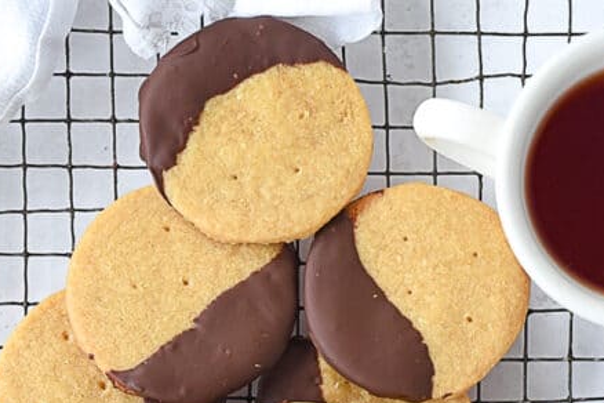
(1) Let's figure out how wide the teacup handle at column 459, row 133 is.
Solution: Close to 14 millimeters.
